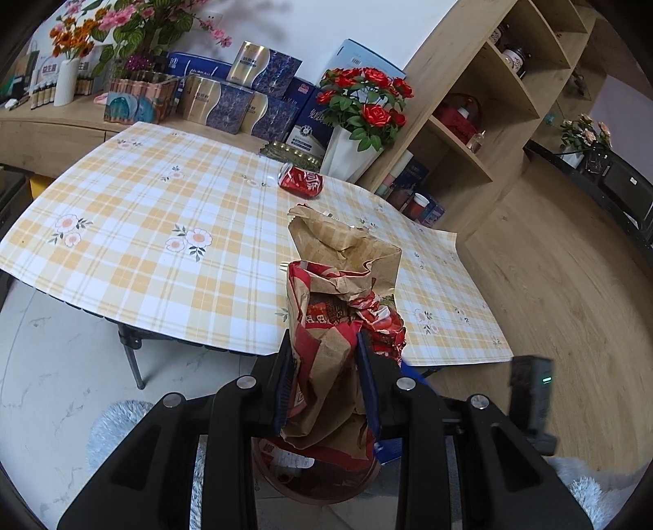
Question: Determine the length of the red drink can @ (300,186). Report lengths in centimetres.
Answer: The actual length of the red drink can @ (300,186) is close to 10.6 centimetres.

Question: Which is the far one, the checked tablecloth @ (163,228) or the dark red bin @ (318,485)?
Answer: From the camera's viewpoint, the farther of the checked tablecloth @ (163,228) and the dark red bin @ (318,485) is the dark red bin.

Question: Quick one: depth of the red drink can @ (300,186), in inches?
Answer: From where the picture was taken, the red drink can @ (300,186) is about 21.3 inches away.

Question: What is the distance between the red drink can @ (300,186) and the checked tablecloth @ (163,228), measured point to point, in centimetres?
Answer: A string stretched from the red drink can @ (300,186) to the checked tablecloth @ (163,228) would measure 32.7 centimetres.

